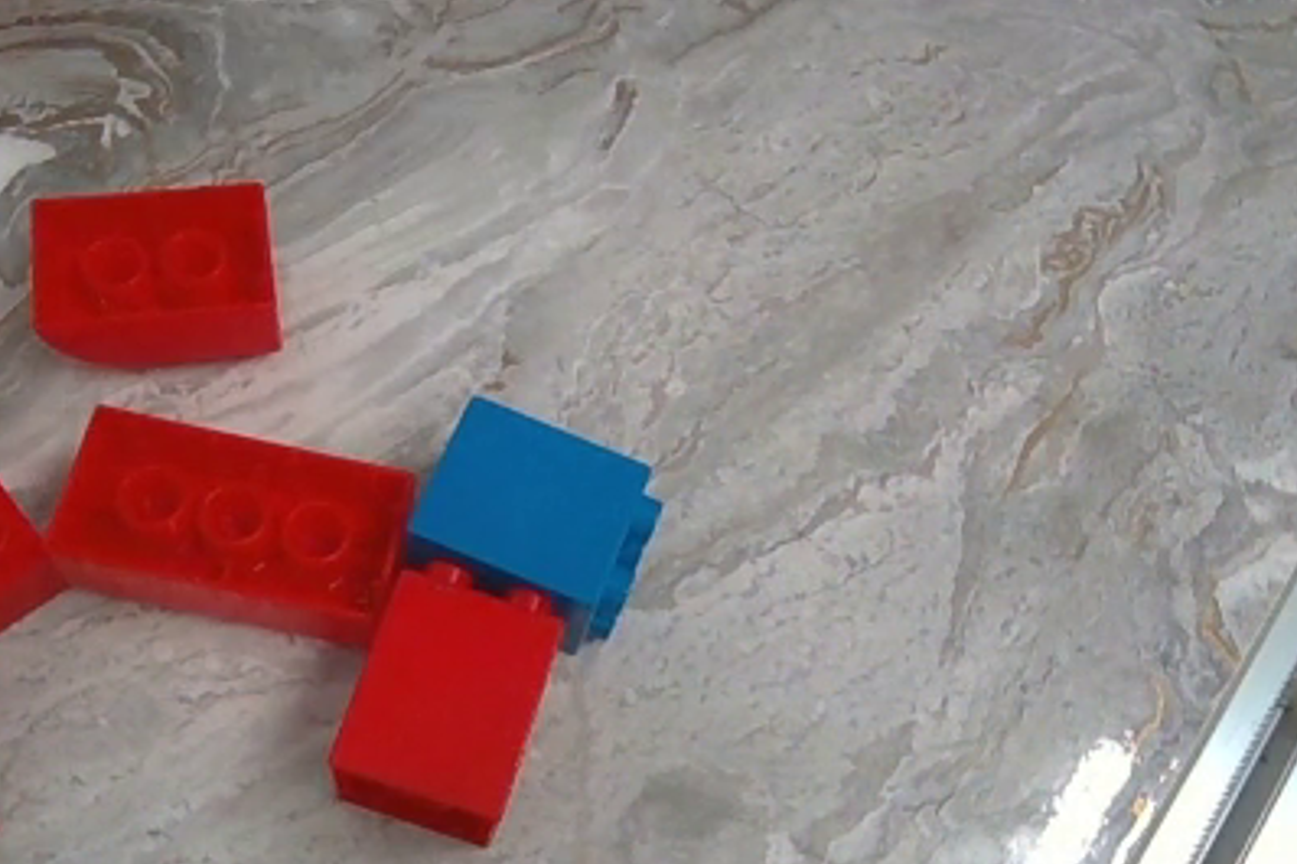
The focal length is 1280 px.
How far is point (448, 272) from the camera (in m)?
0.298
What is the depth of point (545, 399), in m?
0.288
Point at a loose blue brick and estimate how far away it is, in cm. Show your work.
Location: (529, 503)
Endpoints: (432, 470), (636, 572)
Apparent size = sqrt((636 - 432)^2 + (572 - 470)^2) = 228 px
Actual size: about 4.4 cm
Depth = focal length * actual size / apparent size = 1280 * 4.4 / 228 = 24.7 cm
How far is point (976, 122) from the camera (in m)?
0.339
